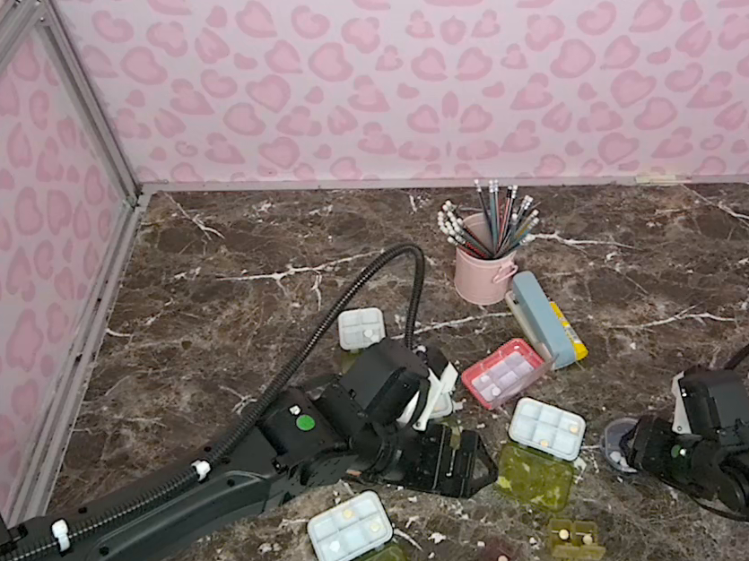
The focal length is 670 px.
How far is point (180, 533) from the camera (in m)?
0.480
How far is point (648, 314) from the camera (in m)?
1.056
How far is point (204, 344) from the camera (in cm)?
102.9
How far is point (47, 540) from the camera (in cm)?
42.4
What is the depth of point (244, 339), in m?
1.033
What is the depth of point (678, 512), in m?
0.861
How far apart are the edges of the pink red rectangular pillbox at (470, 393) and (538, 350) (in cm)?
12.1
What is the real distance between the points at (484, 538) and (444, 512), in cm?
5.9
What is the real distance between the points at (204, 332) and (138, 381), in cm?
11.7
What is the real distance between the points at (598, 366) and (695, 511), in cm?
22.8
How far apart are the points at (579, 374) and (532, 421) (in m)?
0.115
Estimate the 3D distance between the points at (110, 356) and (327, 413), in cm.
56.3
